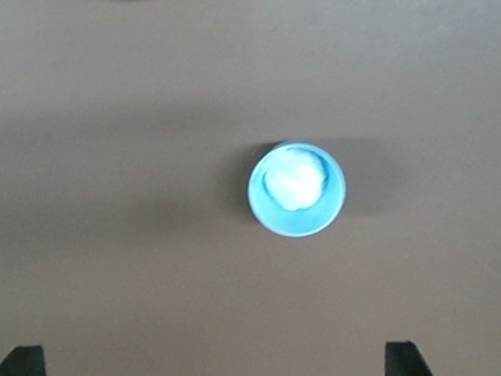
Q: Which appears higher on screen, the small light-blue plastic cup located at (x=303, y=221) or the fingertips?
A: the small light-blue plastic cup located at (x=303, y=221)
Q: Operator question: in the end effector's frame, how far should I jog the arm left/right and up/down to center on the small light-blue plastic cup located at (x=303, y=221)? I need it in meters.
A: right by 0.057 m / down by 0.052 m
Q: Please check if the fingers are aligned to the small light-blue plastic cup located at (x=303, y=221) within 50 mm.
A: no
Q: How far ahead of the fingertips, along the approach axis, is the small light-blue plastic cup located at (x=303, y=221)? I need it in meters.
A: approx. 0.347 m
